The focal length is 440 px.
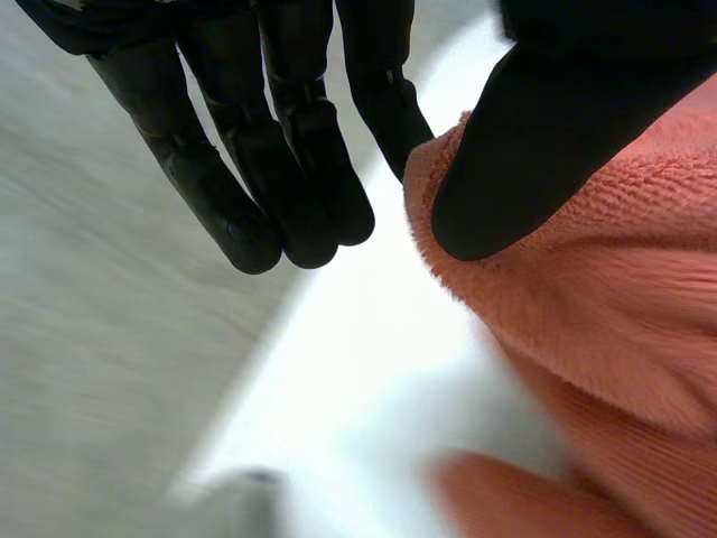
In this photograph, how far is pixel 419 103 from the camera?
2.398ft

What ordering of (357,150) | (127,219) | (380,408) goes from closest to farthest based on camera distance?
1. (380,408)
2. (127,219)
3. (357,150)

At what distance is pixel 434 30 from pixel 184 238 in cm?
63.4

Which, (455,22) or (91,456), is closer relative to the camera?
(91,456)

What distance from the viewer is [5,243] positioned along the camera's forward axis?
0.434m

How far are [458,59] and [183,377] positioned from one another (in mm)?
626

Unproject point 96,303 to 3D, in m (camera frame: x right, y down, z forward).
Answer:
(-0.286, 0.033, 0.475)

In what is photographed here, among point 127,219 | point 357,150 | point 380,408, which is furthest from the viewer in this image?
point 357,150

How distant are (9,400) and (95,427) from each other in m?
0.083

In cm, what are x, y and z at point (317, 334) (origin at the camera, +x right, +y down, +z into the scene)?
(-4.7, 6.9, 49.5)

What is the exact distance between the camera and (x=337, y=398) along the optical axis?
1.286 ft

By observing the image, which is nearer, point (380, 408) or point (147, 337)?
point (380, 408)

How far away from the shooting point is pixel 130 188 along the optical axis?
0.504 metres

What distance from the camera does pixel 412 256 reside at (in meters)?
0.456

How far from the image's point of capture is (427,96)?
0.719m

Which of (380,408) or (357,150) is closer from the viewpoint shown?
(380,408)

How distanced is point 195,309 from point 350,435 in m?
0.282

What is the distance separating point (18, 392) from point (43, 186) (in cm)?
21.1

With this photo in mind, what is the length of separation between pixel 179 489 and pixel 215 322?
7.74 inches

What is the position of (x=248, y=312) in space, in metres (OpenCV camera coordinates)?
(-0.145, 0.051, 0.574)

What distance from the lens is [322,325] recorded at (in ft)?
1.641

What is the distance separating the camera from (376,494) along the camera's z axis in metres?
0.292

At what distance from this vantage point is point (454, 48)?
2.545 feet
